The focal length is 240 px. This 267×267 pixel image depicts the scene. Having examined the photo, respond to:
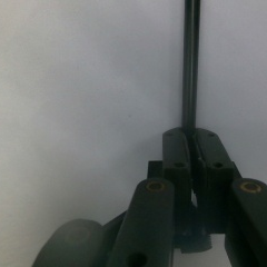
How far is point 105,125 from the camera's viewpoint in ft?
0.35

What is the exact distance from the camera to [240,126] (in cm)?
9.9

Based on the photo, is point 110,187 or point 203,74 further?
point 110,187

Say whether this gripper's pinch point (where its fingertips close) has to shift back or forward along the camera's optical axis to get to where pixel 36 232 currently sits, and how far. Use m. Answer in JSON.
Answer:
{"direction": "forward", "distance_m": 0.021}

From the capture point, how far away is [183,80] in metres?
0.10

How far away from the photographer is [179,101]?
0.10m

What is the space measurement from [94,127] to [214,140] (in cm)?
5.4

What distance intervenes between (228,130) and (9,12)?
0.10 metres

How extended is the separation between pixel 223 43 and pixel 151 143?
0.167ft

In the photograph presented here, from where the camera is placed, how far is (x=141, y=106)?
0.10m

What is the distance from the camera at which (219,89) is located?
0.315 ft

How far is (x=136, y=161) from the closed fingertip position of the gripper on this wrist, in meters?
0.02

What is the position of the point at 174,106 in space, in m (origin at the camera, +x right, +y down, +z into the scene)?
(0.017, -0.012, 0.101)

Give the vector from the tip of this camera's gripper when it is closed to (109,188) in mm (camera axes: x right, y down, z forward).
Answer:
(-35, 20, 7)

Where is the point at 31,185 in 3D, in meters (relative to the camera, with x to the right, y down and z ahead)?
(-0.048, 0.025, 0.123)

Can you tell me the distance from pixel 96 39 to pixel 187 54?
0.120 ft

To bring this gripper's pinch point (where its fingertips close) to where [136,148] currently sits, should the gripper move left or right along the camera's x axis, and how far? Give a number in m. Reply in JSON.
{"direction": "left", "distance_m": 0.023}

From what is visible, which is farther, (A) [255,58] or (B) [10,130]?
(B) [10,130]

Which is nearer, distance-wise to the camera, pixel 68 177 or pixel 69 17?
pixel 69 17

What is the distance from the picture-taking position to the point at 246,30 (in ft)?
0.29

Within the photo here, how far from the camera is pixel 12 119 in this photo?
0.11 metres

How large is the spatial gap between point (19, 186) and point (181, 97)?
0.289 feet

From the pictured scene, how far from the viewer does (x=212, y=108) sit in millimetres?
99

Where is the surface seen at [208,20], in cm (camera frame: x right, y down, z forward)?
(2.9, -4.3, 8.9)
